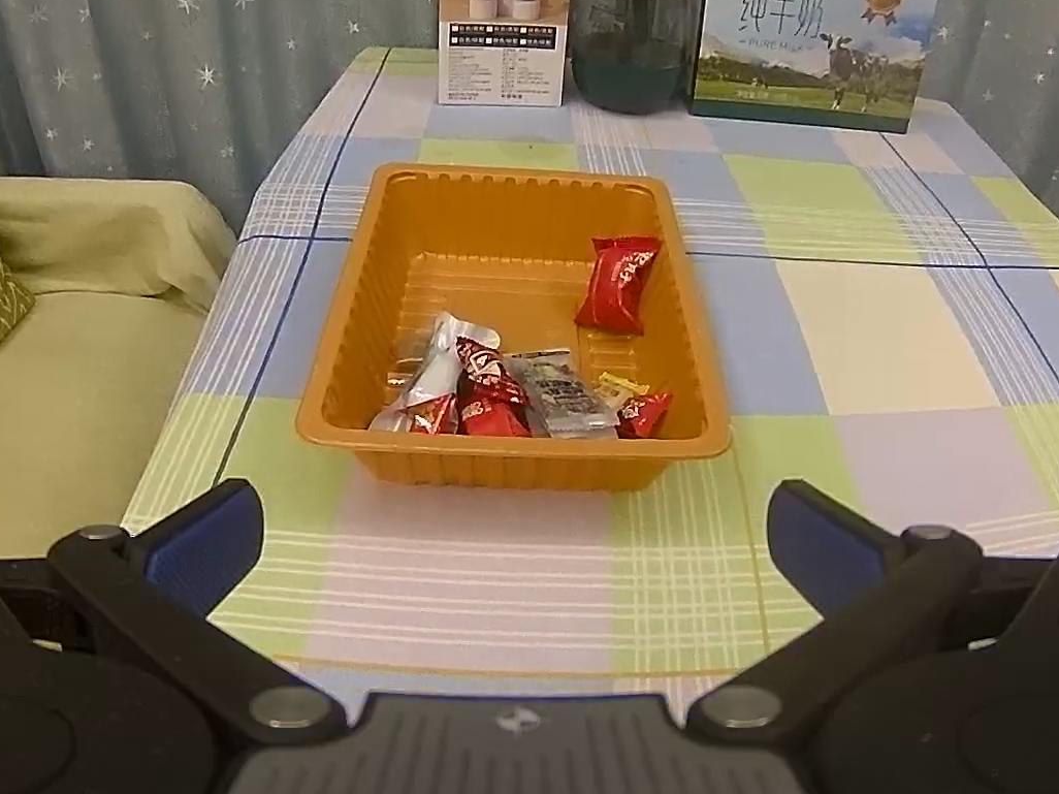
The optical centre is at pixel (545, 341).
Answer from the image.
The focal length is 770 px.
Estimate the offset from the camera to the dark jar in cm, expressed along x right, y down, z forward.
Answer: (12.0, -27.4, 75.6)
